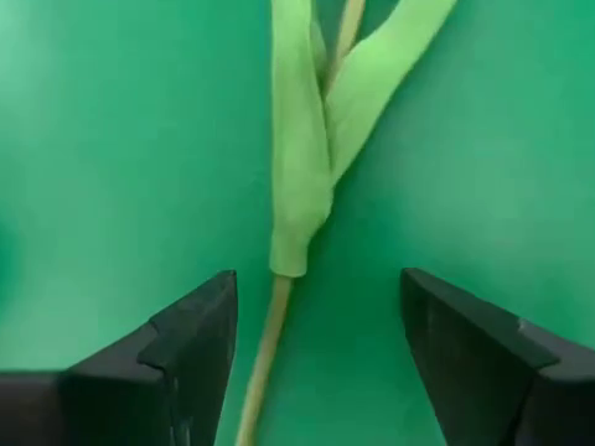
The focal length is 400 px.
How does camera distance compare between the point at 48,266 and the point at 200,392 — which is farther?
the point at 48,266

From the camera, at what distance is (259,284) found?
119 millimetres

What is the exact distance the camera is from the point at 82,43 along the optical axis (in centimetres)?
12.9

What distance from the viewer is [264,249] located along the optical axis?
118 millimetres

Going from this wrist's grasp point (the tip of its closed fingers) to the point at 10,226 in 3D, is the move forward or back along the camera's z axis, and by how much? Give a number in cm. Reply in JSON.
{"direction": "forward", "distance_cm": 2.2}

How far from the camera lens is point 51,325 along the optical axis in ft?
0.426

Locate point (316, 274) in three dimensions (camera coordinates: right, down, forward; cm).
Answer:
(0.5, 1.5, 11.7)

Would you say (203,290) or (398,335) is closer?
(203,290)

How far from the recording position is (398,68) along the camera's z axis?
104 mm

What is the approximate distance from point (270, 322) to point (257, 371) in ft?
0.051

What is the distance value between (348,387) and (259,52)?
0.334ft

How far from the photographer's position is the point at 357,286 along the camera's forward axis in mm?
116

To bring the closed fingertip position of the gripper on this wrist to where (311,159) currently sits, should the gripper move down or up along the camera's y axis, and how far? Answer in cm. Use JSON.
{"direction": "up", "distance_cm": 3.5}

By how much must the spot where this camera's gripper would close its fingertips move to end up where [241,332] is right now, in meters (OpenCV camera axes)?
(-0.022, 0.015, 0.010)

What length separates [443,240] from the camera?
11.4cm

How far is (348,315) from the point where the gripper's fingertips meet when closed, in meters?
0.015

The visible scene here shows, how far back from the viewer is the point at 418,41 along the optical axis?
0.103m

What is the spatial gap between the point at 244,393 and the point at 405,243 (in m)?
0.065

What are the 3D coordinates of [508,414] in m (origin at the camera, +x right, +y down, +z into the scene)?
(0.034, 0.031, 0.066)

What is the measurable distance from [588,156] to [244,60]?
100 millimetres

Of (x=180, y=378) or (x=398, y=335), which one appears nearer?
(x=180, y=378)

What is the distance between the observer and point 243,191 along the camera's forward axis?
0.120m

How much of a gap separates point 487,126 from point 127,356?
0.105 meters

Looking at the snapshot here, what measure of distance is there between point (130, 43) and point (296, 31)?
5.9 cm

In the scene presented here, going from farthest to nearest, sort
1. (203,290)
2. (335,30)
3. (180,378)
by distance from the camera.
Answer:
1. (335,30)
2. (203,290)
3. (180,378)

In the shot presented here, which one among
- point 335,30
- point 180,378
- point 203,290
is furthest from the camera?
point 335,30

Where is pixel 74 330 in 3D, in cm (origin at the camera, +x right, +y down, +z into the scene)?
(-7.4, 3.6, 12.9)
